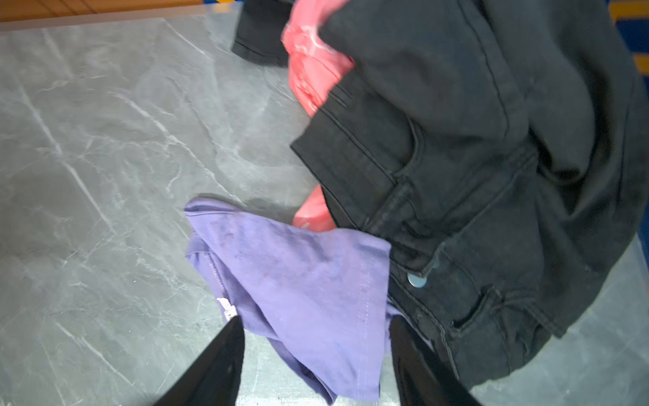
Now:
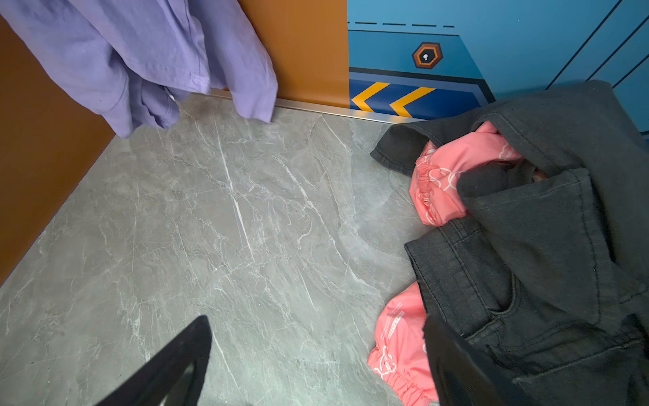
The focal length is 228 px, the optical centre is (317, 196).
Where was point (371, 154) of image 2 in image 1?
[235, 51]
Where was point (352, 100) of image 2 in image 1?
out of view
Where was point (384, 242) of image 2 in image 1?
[272, 154]
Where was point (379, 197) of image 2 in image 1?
[256, 103]
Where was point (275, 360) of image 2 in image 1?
[171, 334]
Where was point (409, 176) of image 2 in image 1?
[286, 66]
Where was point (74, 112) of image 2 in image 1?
out of view
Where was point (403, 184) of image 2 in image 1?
[283, 80]
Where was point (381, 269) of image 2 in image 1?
[275, 186]
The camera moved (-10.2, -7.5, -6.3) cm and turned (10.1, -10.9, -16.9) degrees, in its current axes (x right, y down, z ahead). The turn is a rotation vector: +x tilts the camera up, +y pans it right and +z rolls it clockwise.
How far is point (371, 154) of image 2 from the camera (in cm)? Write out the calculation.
Match in image 1: (235, 51)
Lens distortion: small, but non-square pixels can throw off triangulation
Depth ~ 41.8 cm
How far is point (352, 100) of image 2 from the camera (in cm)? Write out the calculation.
Match in image 1: out of view, so can't triangulate
Depth ~ 50.8 cm
